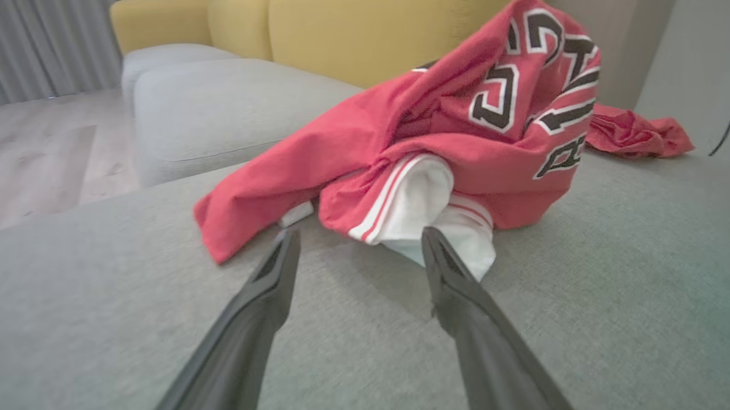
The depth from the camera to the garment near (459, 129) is 17 centimeters.
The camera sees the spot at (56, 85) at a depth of 252 centimeters.
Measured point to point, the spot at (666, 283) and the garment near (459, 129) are 18 centimeters apart.
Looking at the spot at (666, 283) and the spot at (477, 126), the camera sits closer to the spot at (477, 126).
